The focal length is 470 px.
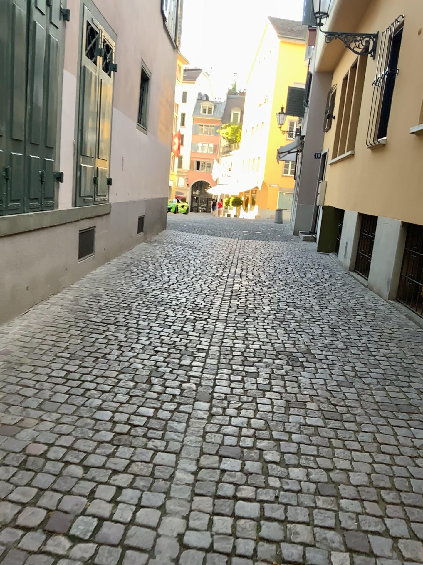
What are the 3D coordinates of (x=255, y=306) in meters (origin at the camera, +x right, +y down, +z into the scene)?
(0.48, 0.33, 4.99)

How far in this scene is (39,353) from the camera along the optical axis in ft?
10.6

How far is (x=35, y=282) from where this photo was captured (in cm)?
420

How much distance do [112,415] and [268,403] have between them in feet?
3.04

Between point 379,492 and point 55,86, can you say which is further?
point 55,86

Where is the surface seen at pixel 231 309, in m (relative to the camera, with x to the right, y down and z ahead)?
(0.21, 0.34, 4.84)

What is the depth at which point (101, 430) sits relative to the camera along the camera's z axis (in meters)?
2.34

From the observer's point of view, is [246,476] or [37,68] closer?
[246,476]

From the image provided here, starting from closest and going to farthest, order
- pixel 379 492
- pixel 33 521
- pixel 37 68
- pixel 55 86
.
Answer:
pixel 33 521
pixel 379 492
pixel 37 68
pixel 55 86

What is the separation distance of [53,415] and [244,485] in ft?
3.52

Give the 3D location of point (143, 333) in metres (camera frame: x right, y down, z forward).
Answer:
(-0.56, 0.47, 3.88)

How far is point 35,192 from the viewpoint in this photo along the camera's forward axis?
13.3 ft

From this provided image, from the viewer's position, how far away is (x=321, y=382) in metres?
3.19

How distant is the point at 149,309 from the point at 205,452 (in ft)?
7.94

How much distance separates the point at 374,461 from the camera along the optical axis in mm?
2248

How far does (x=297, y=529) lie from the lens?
1760 mm

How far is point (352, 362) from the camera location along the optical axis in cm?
362

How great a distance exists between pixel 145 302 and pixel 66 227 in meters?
1.16

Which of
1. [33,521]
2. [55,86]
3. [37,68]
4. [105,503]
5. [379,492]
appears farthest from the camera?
[55,86]

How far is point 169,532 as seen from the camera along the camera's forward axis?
170cm

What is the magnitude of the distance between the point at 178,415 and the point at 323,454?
0.80 meters

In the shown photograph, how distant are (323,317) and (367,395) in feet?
5.99
